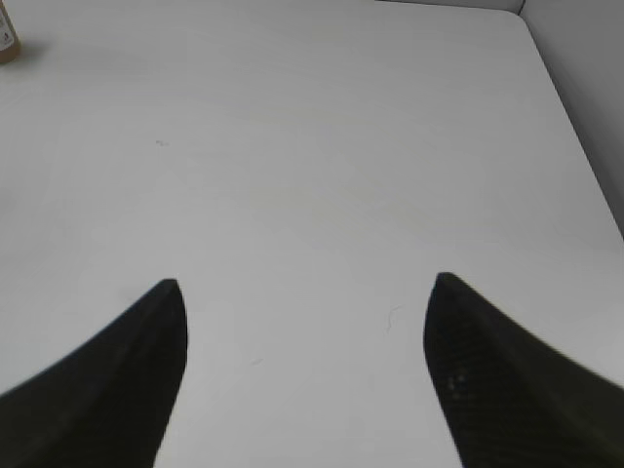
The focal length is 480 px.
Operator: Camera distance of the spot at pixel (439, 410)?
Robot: 0.307 meters
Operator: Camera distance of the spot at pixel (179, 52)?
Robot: 0.520 meters
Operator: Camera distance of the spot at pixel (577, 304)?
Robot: 0.362 meters
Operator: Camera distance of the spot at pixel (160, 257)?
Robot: 0.362 meters
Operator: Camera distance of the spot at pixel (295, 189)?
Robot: 0.413 meters
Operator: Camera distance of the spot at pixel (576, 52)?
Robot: 0.523 meters
